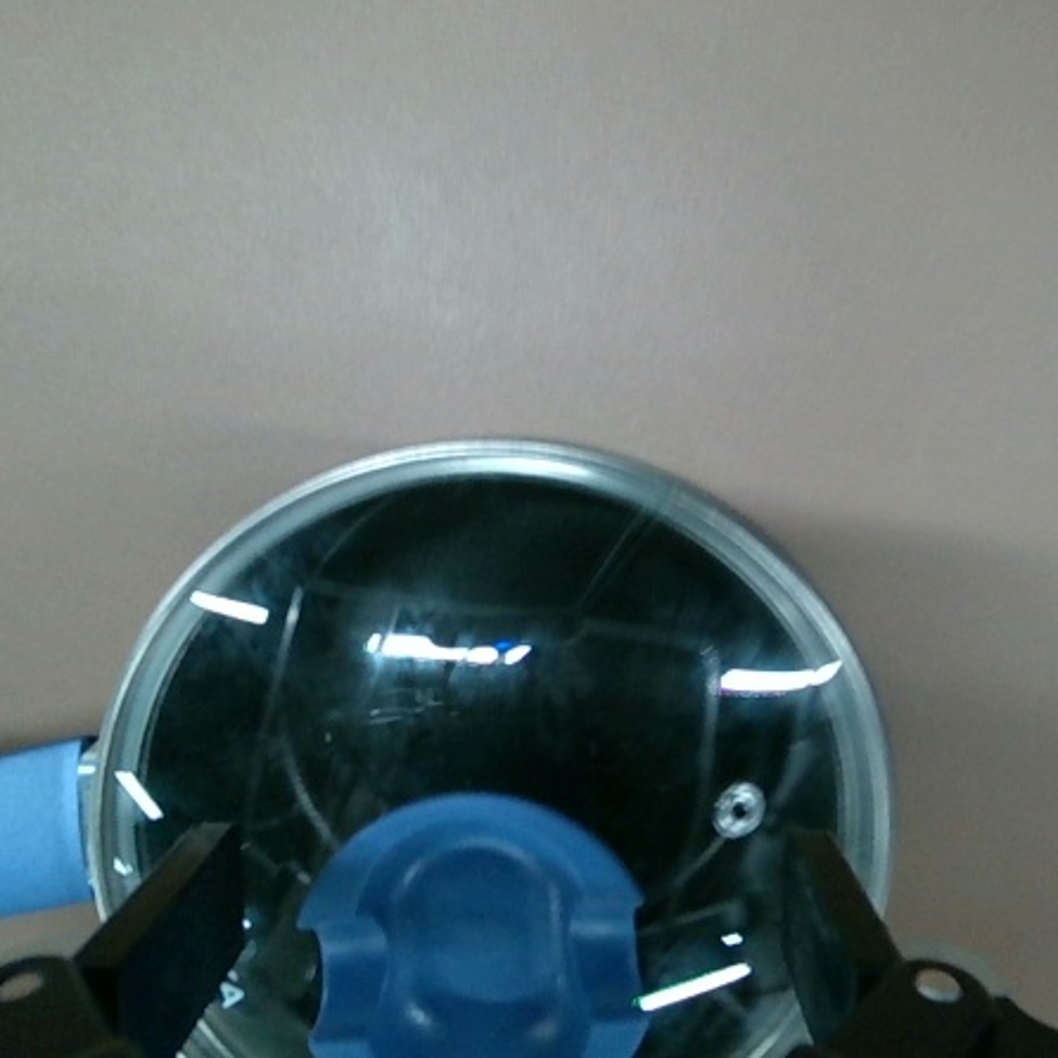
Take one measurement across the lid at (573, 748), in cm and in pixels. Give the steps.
Actual span ≈ 17.4 cm
Edge pixels: (100, 751), (883, 747)
Apparent span = √((883 − 100)² + (751 − 747)²) = 783 px
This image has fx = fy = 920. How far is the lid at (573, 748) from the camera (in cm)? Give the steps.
Distance from the camera = focal length × actual span / apparent span = 920 × 17.4 / 783 = 20.4 cm
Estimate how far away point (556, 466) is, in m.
0.20
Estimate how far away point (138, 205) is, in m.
0.27
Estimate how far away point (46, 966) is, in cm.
10.7
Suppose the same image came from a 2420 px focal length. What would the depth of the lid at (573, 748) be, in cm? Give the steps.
Distance from the camera = focal length × actual span / apparent span = 2420 × 17.4 / 783 = 53.8 cm
